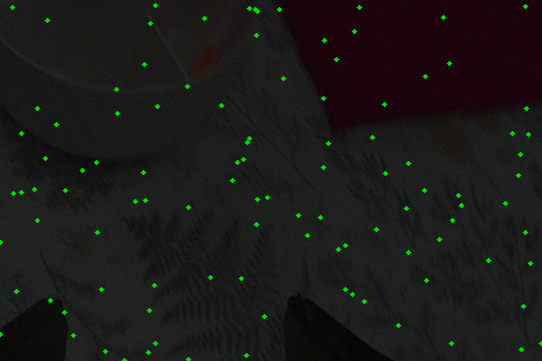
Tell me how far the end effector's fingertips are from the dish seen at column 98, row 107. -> Around 18.3 centimetres to the dish seen at column 98, row 107.
